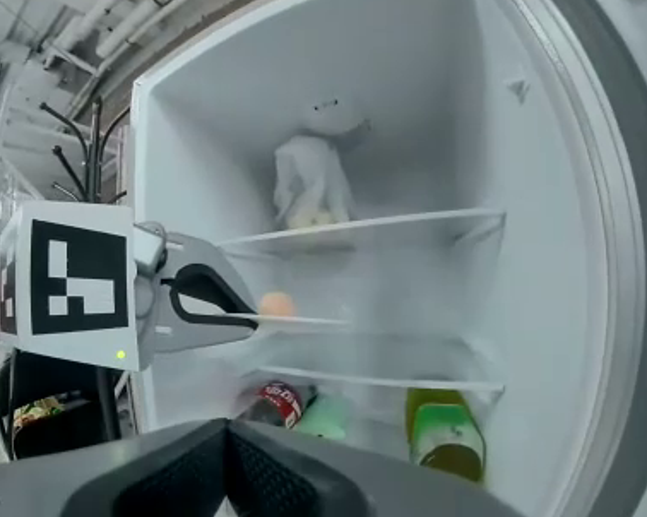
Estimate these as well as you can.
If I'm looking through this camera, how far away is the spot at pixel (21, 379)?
~40.4 cm
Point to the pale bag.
(310, 184)
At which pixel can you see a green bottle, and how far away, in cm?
(447, 437), 29.8 cm
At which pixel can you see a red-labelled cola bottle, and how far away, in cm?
(279, 404), 40.7 cm
